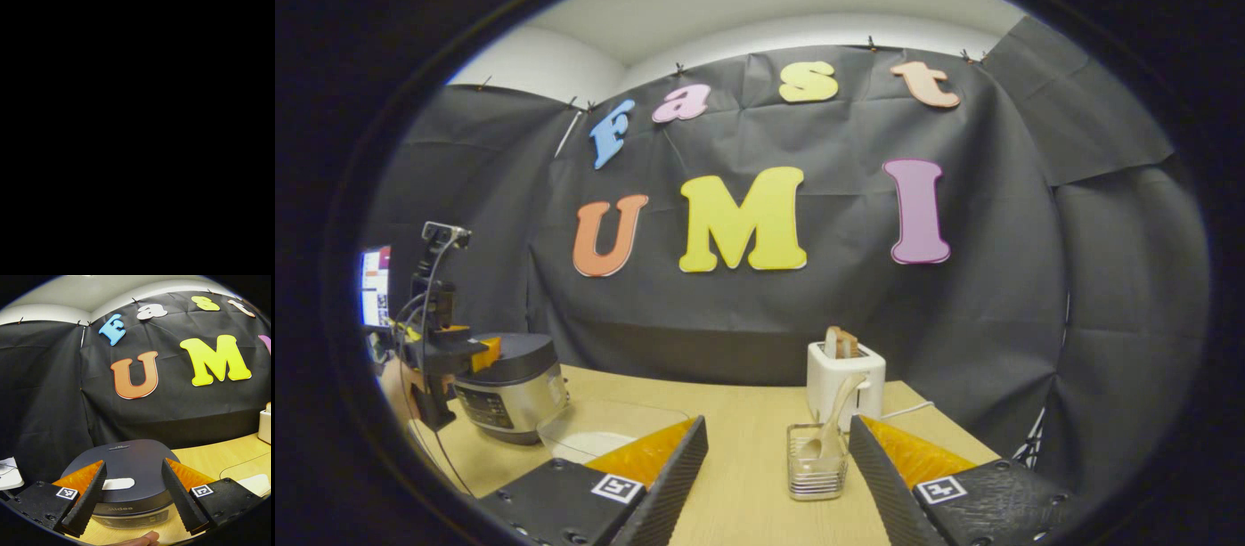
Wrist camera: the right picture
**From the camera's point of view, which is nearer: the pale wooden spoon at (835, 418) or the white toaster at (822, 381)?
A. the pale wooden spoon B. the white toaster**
A.

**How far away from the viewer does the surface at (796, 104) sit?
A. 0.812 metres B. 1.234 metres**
A.

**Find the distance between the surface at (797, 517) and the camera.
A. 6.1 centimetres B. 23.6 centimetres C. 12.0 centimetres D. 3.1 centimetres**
B.

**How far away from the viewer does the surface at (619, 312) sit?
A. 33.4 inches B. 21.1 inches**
A.

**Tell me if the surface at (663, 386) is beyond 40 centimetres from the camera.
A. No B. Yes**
B.

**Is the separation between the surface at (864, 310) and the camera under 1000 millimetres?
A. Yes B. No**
A.

